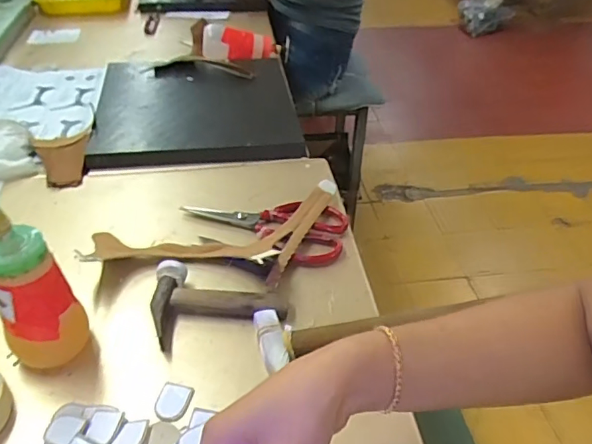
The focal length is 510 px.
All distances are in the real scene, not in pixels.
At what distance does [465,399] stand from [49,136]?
0.684 meters

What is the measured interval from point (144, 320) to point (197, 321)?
52 mm

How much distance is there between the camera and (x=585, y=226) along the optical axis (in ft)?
5.543

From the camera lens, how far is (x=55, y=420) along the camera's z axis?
0.402 meters

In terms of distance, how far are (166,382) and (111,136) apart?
41.3 cm

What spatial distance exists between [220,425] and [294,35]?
1075 millimetres

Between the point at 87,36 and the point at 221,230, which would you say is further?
the point at 87,36

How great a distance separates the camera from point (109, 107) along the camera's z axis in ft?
2.553

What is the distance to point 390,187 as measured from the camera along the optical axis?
6.186 ft

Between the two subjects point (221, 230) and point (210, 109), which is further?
point (210, 109)

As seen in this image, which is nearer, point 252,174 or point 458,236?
point 252,174

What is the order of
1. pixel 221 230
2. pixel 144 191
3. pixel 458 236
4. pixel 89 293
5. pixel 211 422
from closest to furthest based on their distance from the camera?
pixel 211 422
pixel 89 293
pixel 221 230
pixel 144 191
pixel 458 236

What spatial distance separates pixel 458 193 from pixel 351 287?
1.421m

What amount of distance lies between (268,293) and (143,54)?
2.143ft

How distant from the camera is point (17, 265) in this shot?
382 millimetres

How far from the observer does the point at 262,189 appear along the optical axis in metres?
0.694

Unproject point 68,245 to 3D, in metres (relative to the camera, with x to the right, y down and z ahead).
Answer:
(-0.250, 0.026, 0.563)

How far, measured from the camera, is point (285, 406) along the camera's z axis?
0.289 m

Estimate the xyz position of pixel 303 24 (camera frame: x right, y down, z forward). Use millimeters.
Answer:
(17, -463, 1197)

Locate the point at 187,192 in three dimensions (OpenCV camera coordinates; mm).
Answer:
(-141, -38, 666)

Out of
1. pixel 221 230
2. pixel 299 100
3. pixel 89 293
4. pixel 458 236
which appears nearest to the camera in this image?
pixel 89 293

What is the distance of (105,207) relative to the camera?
0.639 meters

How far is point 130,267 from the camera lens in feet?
1.762
